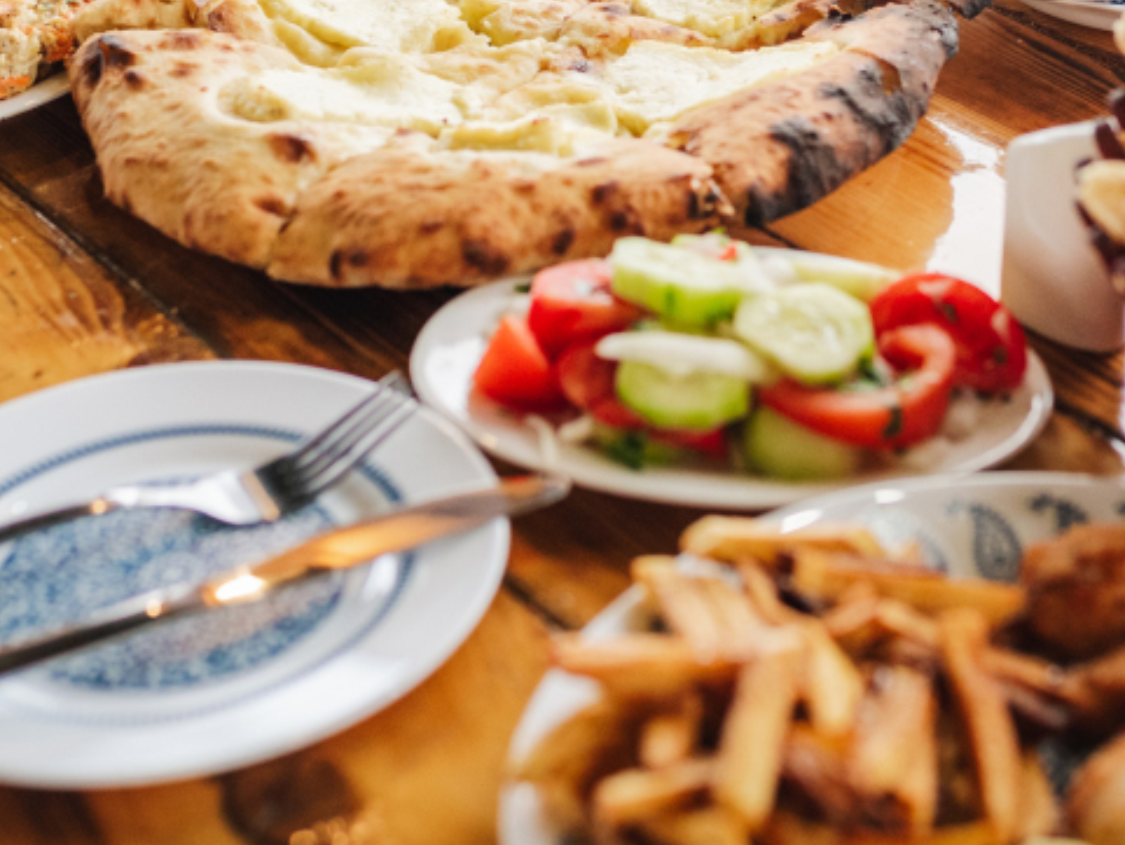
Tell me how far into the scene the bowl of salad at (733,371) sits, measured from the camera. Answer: The depth is 66.6 centimeters.
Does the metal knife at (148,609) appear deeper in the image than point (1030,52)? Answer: no
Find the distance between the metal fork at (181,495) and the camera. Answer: 66.1 centimeters.
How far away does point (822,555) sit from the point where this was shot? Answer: 60.3 centimeters or so.
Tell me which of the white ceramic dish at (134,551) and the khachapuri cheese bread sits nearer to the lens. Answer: The white ceramic dish is nearer the lens.
